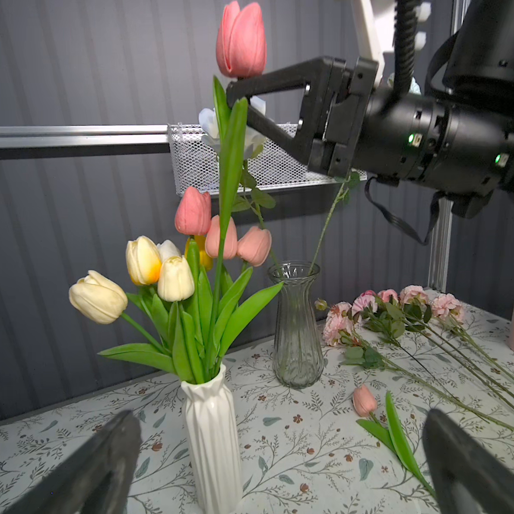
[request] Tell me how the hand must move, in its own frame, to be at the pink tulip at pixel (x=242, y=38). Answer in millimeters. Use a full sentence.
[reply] The TCP reaches the pink tulip at pixel (x=242, y=38) after a tool-frame translation of 25 millimeters to the left, 125 millimeters up and 186 millimeters forward.
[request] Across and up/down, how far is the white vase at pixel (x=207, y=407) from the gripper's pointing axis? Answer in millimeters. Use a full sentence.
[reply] To center the white vase at pixel (x=207, y=407) on the tool axis, the gripper moves 78 millimeters to the left and 193 millimeters down.
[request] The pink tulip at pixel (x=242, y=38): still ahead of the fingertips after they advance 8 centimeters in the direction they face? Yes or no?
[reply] Yes.
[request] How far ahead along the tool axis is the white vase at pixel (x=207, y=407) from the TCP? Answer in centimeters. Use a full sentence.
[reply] Along the tool axis, the white vase at pixel (x=207, y=407) sits beyond the tool tip by 15.3 centimeters.
